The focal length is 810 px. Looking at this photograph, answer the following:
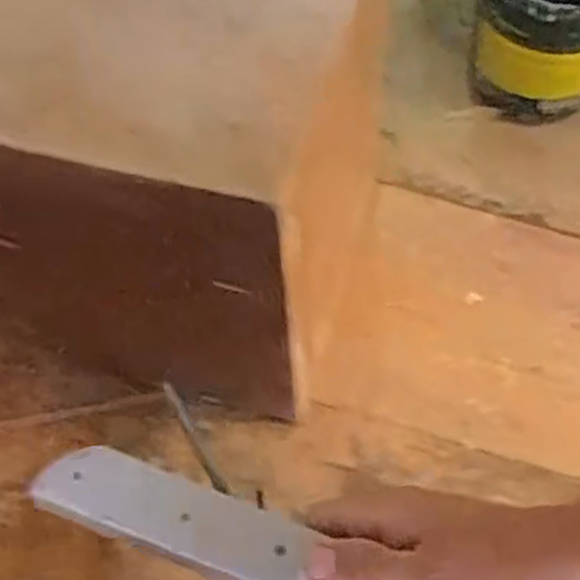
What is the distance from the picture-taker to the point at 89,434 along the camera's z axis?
129.6cm

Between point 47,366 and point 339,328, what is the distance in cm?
47.0

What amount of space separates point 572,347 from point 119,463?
1.098m

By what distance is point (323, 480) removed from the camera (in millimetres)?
1234

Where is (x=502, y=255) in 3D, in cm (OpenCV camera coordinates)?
(37.8, -6.2, 140.5)

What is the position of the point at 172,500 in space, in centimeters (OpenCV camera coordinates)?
(-5.5, 9.9, 39.4)

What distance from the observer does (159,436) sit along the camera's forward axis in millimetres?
1277

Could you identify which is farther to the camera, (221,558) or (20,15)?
(20,15)

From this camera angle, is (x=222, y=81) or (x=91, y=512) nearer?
(x=91, y=512)

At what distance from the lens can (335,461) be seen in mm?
1250

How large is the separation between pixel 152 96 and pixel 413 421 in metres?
0.685

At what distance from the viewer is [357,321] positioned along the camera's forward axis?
1369 millimetres

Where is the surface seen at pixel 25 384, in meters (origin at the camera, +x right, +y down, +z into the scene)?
(-0.410, 0.144, 1.303)

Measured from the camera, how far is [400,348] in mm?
1345

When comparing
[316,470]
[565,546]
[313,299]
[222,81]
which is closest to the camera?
[565,546]

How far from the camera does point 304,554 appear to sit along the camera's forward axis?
1.279 feet

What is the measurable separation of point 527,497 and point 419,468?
0.542ft

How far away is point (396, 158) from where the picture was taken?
1.490 m

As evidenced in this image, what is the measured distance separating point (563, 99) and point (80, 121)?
3.340 ft

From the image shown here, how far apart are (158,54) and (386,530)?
0.636m

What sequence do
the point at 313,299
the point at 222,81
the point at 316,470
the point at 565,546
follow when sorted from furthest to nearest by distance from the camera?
the point at 313,299 → the point at 316,470 → the point at 222,81 → the point at 565,546

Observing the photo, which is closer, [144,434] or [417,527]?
[417,527]

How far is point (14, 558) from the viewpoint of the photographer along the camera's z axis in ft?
3.943
